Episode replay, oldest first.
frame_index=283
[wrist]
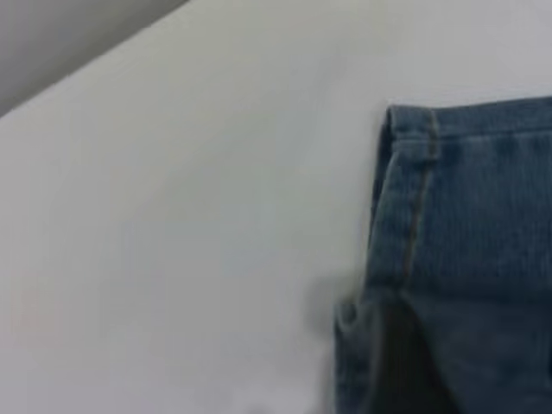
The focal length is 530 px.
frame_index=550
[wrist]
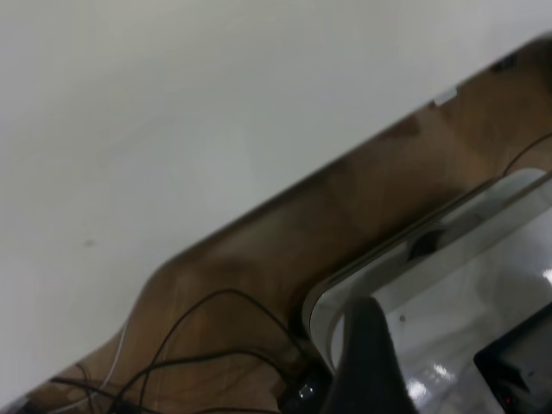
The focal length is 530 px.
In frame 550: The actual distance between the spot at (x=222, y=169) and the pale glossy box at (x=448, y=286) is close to 59.4 centimetres.
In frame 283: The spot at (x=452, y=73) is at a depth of 24.7 centimetres.
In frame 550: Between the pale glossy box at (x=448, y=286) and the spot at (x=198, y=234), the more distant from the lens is the pale glossy box at (x=448, y=286).
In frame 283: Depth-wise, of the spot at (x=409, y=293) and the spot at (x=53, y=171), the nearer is the spot at (x=409, y=293).
